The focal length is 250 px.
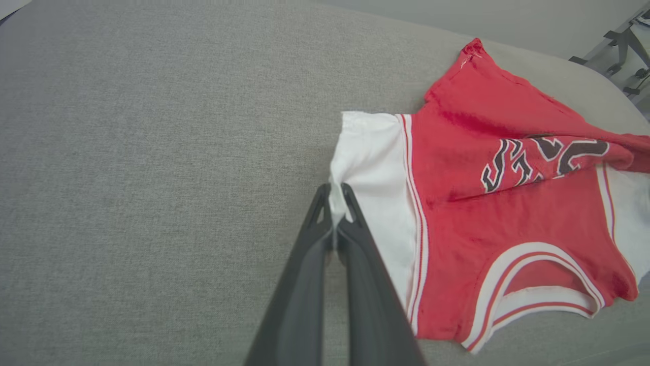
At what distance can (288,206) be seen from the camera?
0.636 feet

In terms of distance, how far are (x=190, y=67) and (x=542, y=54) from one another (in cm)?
60.3

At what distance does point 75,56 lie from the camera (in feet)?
0.724

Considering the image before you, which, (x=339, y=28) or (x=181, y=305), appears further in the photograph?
(x=339, y=28)

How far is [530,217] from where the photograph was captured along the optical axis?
0.779 ft

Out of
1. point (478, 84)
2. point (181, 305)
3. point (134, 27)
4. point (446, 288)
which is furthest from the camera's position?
point (478, 84)

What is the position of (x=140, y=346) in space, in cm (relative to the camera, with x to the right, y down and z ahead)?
(-11.1, 10.4, 14.2)

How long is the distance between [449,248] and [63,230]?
0.280 m

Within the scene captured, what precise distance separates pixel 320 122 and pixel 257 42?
0.407 ft

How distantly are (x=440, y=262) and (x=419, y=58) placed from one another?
0.858 ft

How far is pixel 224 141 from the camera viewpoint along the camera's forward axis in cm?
20.6

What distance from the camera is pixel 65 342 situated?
134mm

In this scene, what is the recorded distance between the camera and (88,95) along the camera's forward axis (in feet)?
0.663

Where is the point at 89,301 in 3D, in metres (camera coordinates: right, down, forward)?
(-0.144, 0.078, 0.144)

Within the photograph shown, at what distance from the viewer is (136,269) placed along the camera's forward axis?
156 millimetres

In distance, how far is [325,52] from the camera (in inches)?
11.36

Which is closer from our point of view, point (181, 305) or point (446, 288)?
point (181, 305)

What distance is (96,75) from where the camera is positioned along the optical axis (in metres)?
0.213

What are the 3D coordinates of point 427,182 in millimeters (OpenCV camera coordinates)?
(91, 7, 220)

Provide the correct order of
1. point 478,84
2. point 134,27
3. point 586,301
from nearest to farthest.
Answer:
point 586,301, point 134,27, point 478,84

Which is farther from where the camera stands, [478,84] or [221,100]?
[478,84]

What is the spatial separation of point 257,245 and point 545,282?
10.16 inches

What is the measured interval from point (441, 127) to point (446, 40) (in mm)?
210
